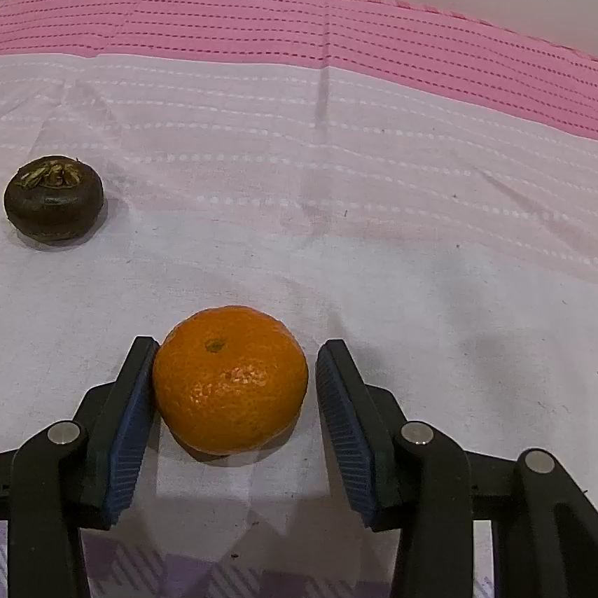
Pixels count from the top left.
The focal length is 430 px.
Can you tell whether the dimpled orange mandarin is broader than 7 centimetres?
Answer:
No
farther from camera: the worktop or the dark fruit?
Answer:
worktop
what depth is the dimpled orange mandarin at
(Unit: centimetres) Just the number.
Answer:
9.3
